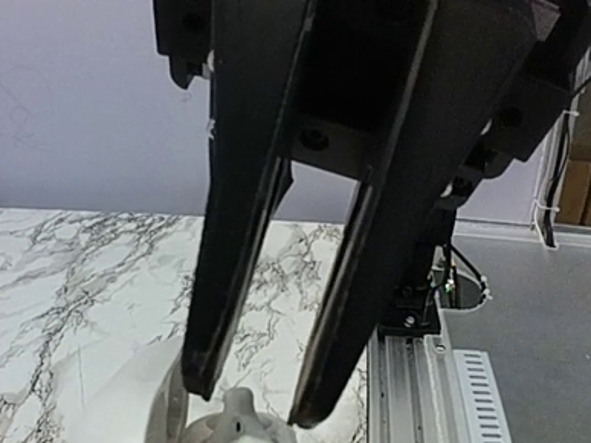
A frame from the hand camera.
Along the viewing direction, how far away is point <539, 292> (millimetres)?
611
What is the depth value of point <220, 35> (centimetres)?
7.6
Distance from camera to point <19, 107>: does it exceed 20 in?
Yes
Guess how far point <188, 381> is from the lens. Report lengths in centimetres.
7.8
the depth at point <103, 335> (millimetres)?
508
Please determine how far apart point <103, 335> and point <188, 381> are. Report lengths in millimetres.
477
